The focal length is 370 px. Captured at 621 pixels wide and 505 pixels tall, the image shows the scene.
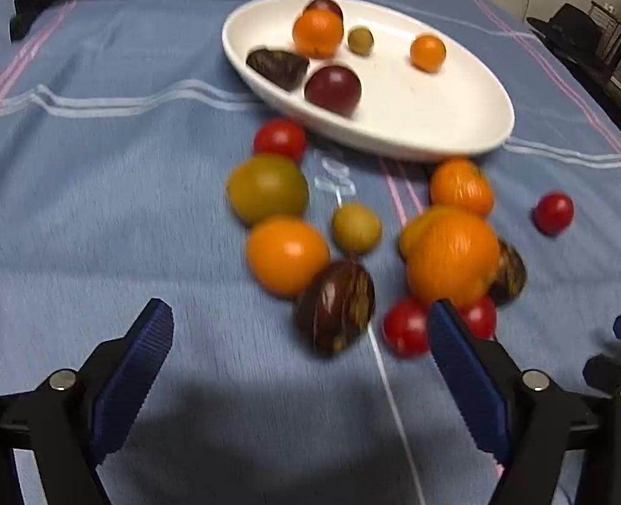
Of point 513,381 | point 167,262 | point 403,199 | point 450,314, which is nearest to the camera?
point 513,381

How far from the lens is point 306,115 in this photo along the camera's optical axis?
8.16 inches

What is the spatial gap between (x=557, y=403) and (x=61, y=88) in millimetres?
336

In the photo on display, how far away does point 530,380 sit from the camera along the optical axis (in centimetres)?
7.4

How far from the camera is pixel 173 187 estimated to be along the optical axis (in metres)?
0.198

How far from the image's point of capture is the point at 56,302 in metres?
0.146

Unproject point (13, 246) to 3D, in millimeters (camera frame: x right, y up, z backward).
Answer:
(-157, -2, -152)

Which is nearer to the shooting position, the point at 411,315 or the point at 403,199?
the point at 411,315

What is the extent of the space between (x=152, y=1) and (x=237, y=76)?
0.666ft

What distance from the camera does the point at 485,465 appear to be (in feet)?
0.471

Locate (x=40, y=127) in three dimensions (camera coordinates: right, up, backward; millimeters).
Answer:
(-187, 80, -199)

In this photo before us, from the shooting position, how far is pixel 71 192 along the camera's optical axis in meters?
0.181

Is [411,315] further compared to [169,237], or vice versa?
[169,237]

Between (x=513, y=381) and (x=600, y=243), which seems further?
(x=600, y=243)

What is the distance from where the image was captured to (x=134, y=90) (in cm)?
24.1

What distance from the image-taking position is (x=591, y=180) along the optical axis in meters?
0.298

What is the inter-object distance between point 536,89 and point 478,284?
40.1cm

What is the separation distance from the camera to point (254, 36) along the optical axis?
287 mm

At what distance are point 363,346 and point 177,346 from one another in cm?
8.5

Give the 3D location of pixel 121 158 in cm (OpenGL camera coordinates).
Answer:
(-11.5, 5.4, -20.0)

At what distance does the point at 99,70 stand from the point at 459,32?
0.475 metres

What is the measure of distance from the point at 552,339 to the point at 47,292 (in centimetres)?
27.8

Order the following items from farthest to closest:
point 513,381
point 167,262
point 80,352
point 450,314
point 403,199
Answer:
point 403,199 → point 167,262 → point 80,352 → point 450,314 → point 513,381
